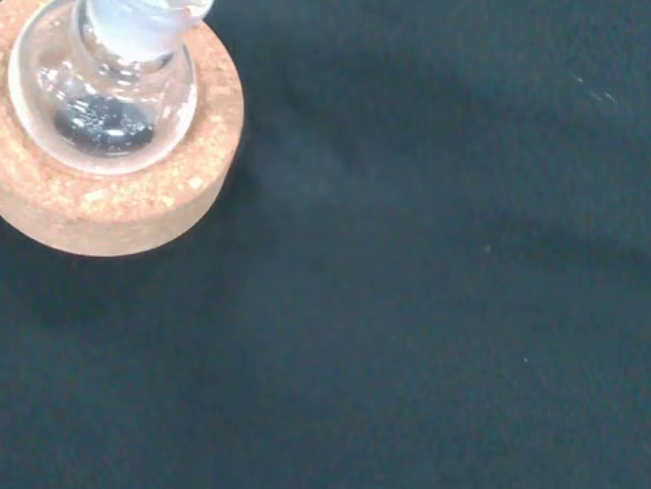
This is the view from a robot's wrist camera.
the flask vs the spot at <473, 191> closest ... The flask
